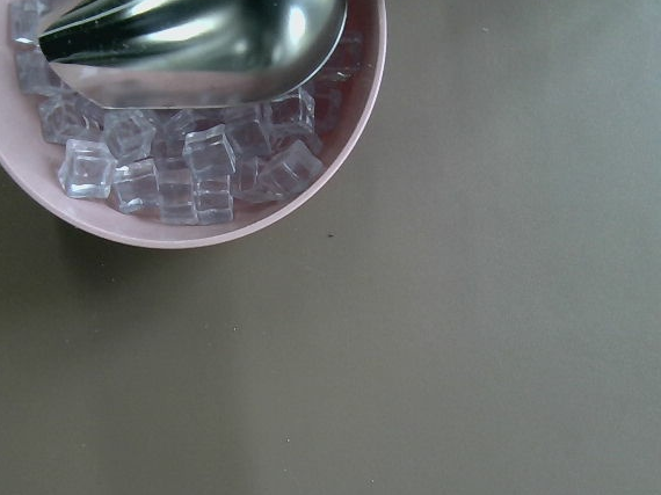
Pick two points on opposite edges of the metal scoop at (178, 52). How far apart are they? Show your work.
Actual span ~ 14.0 cm
Opposite edges: (43, 52), (331, 52)
Span in the image = 331 - 43 = 288 px
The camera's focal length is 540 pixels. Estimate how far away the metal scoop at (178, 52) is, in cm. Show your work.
Depth = focal length * actual span / span in the image = 540 * 14.0 / 288 = 26.2 cm
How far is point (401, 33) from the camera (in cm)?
34.3
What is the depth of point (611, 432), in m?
0.34
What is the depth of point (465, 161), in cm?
34.2
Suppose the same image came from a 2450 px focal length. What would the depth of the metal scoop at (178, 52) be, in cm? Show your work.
Depth = focal length * actual span / span in the image = 2450 * 14.0 / 288 = 119.1 cm
